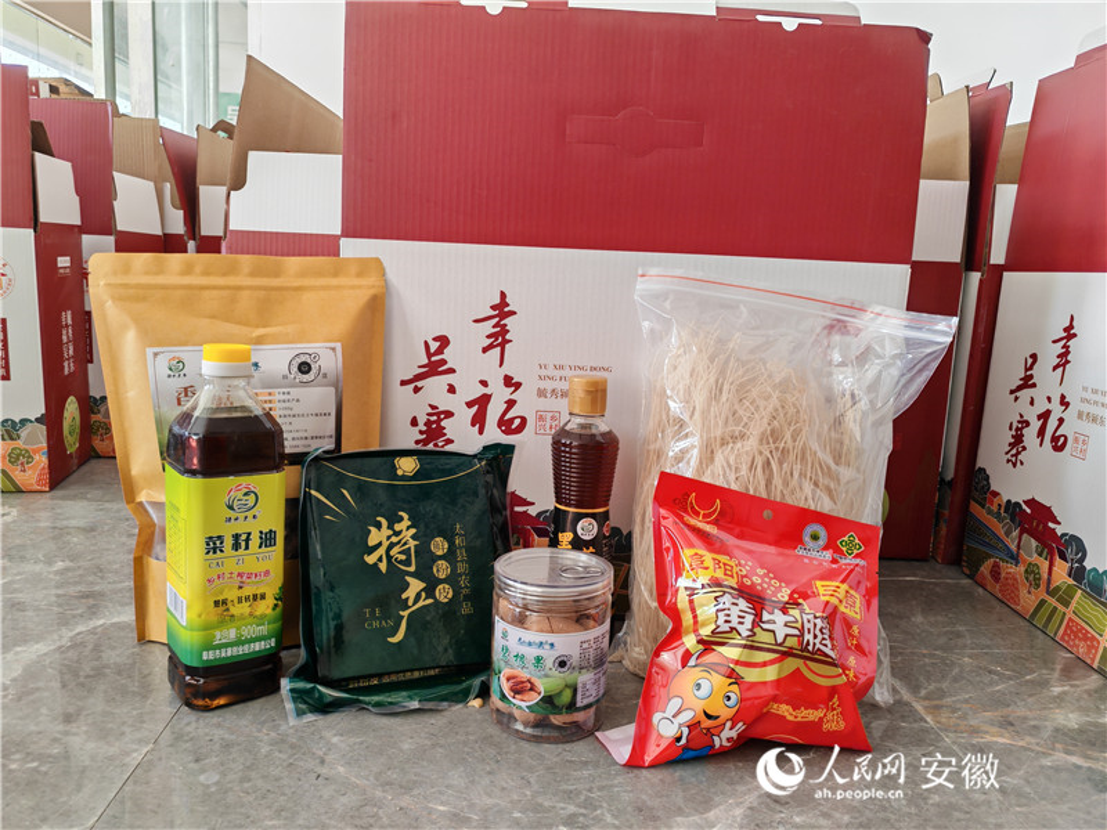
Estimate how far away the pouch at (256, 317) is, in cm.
74.3
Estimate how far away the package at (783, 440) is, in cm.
72.8
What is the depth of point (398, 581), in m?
0.63
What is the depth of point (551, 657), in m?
0.59
